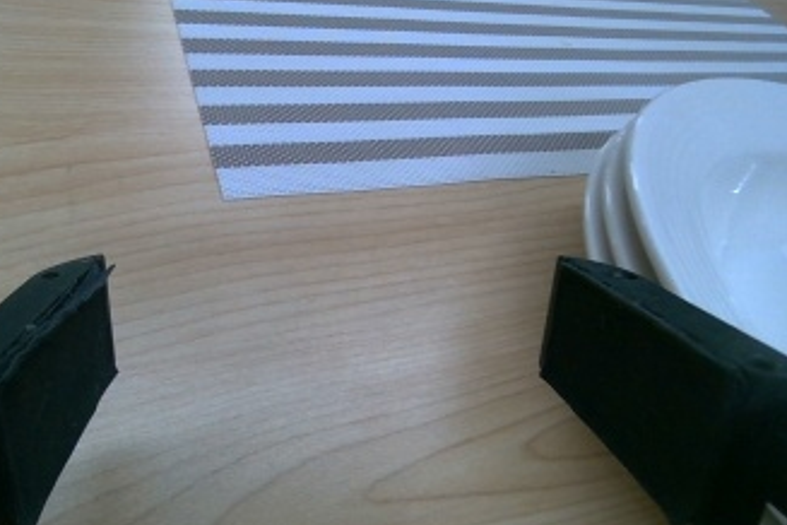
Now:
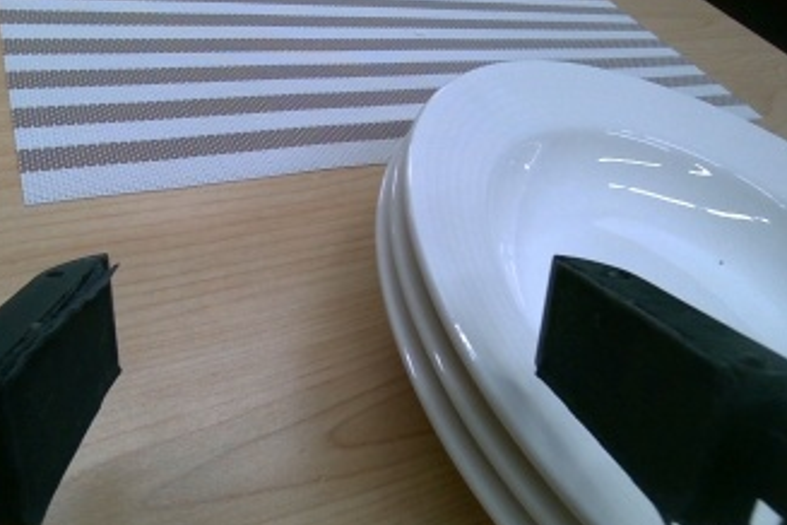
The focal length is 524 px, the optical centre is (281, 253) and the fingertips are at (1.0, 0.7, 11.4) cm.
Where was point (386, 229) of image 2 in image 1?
[602, 238]
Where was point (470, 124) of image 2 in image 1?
[683, 139]
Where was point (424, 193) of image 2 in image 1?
[650, 201]
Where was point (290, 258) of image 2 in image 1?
[470, 267]
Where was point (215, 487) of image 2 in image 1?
[427, 486]
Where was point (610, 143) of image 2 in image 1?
out of view
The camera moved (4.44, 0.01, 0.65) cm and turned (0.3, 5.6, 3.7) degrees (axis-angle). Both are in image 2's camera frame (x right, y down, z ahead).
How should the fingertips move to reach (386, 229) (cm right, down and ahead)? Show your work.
Same point in image 1: (602, 238)
Lens distortion: small
With the camera's turn undone = (602, 238) rotated by (-0.3, -5.6, -3.7) degrees = (534, 223)
Shift in x = 534 - 386 = 148 px
Pixels from centre = 534 - 281 = 253 px
Depth = (focal length · move right - pixels from centre · move ahead) / shift = (524 · 4.44 - 253 · 0.65) / 148 = (2326.56 - 164.45) / 148 = 2162.11 / 148 = 14.6 cm
Right of the camera = (x - centre x) · depth / focal length = (386 - 281) · 14.6 / 524 = 2.9 cm
Down from the camera = (y - centre y) · depth / focal length = (229 - 253) · 14.6 / 524 = -0.7 cm
Offset = (right, down, depth) - fingertips = (2.9, -0.7, 14.6) - (1.0, 0.7, 11.4) = (1.9, -1.4, 3.2) cm
Would the fingertips close on that exact spot? no
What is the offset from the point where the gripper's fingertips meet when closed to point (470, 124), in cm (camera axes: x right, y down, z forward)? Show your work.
Same point in image 1: (683, 139)
Lens distortion: small
With the camera's turn undone = (683, 139) rotated by (-0.3, -5.6, -3.7) degrees = (599, 127)
Shift in x = 599 - 470 = 129 px
Pixels from centre = 599 - 281 = 318 px
Depth = (focal length · move right - pixels from centre · move ahead) / shift = (524 · 4.44 - 318 · 0.65) / 129 = (2326.56 - 206.7) / 129 = 2119.86 / 129 = 16.4 cm
Right of the camera = (x - centre x) · depth / focal length = (470 - 281) · 16.4 / 524 = 5.9 cm
Down from the camera = (y - centre y) · depth / focal length = (124 - 253) · 16.4 / 524 = -4.0 cm
Offset = (right, down, depth) - fingertips = (5.9, -4.0, 16.4) - (1.0, 0.7, 11.4) = (4.9, -4.7, 5.0) cm
Would the fingertips close on that exact spot? no
